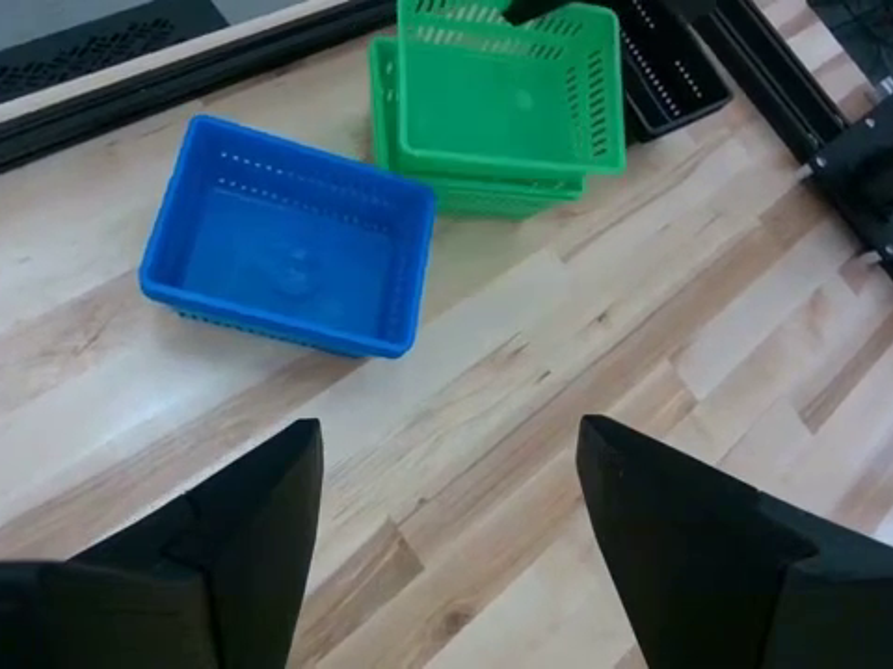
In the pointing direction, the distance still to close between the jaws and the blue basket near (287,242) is 31.1 centimeters.
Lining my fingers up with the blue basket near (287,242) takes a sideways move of 8.4 centimeters to the left.
